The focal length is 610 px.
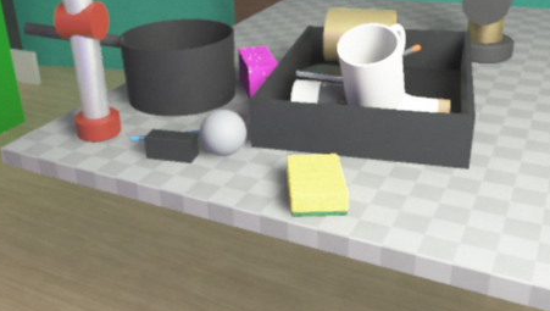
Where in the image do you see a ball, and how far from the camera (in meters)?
(222, 132), 0.828 meters

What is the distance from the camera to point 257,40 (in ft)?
4.529

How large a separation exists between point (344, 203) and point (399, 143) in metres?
0.159

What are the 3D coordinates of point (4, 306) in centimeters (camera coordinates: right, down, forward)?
(-88.2, 49.3, 193.6)

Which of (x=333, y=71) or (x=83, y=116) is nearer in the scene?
(x=83, y=116)

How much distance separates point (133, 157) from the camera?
87.0cm

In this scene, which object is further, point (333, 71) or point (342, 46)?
point (333, 71)

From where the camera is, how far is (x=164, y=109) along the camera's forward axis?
997 millimetres

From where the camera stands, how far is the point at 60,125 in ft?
3.220

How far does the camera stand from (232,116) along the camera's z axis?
0.841 m

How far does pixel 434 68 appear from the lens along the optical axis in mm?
1169

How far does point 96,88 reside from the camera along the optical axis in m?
0.894

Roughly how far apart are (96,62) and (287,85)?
1.077 ft

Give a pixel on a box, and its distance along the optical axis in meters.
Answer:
(171, 145), 0.845 meters

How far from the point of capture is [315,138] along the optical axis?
0.860 metres

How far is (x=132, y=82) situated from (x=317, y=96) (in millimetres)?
316

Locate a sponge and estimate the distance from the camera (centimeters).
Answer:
(316, 185), 73.1 centimeters

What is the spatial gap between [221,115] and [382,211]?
0.257 metres

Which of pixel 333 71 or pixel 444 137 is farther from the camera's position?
pixel 333 71

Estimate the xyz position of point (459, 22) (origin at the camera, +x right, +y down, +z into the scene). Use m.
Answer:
(0.435, -0.316, 1.464)
